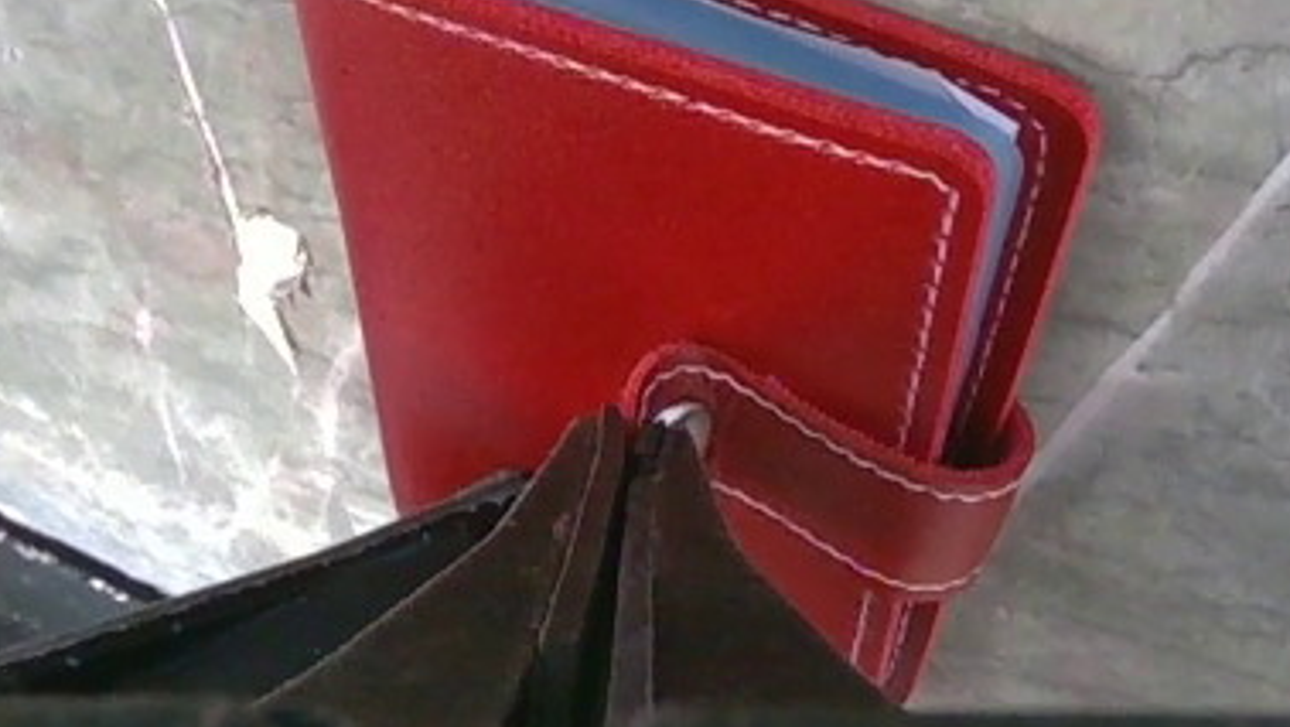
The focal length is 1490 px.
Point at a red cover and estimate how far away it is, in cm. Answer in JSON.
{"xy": [646, 230], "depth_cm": 14.0}
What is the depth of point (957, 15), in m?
0.13
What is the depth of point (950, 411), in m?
0.14
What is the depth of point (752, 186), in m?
0.13
